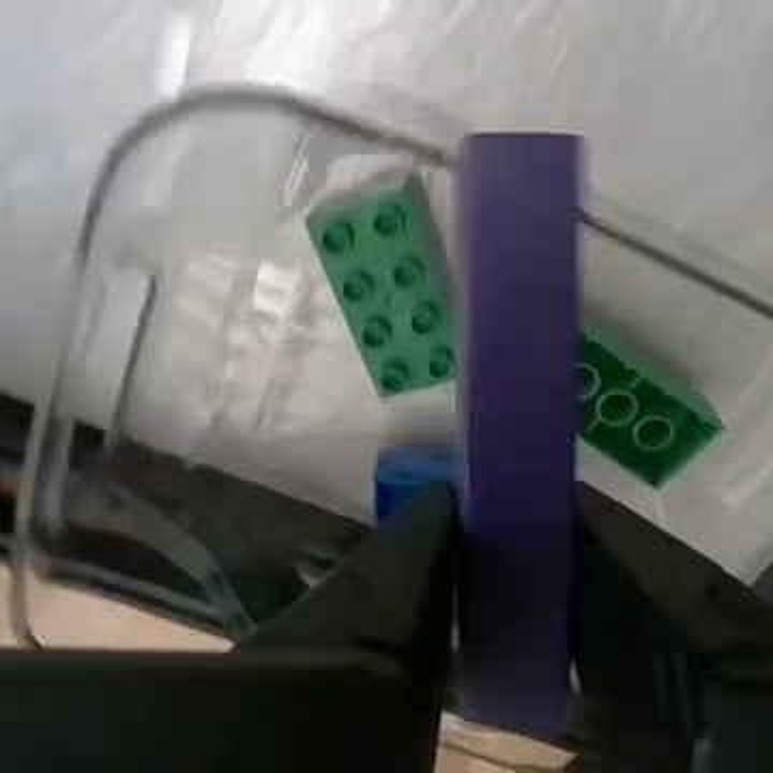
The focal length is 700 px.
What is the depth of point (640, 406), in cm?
22.7
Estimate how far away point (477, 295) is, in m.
0.081
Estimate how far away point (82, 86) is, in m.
0.212
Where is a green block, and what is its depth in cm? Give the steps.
Pixel: (372, 228)
Edge pixels: (359, 189), (424, 385)
Span in the image = sqrt((424 - 359)^2 + (385 - 189)^2) = 206 px
Actual span ≈ 6.4 cm
Distance = focal length * actual span / span in the image = 700 * 6.4 / 206 = 21.7 cm
